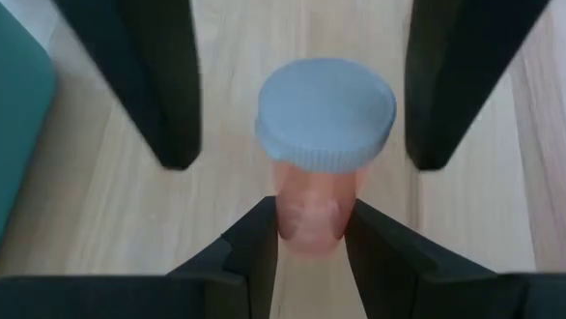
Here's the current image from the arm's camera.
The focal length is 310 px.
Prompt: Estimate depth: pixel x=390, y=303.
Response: about 7.0 cm

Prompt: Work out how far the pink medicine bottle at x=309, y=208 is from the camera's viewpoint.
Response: about 7.8 cm

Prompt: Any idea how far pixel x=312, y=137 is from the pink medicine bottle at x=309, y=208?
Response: about 2.7 cm

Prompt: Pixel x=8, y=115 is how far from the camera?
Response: about 12.4 cm

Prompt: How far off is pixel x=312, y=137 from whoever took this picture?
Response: about 5.6 cm

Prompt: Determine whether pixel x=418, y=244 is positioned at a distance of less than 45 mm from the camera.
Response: no

